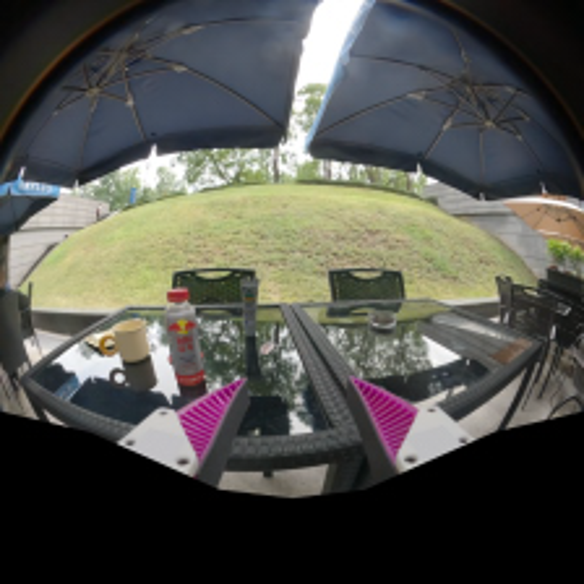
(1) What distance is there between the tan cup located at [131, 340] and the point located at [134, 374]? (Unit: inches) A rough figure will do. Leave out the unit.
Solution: 3
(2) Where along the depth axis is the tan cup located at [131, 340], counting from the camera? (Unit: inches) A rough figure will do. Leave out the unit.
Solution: 17
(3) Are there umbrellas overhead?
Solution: Yes, dark blue ones.
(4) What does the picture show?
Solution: A wide-angle view of an outdoor patio with dark glass-topped tables holding a few items, chairs and umbrellas around them, and a grassy slope behind.
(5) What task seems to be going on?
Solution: The gripper seems to be getting ready to handle items on the table, though it isn't holding anything yet.
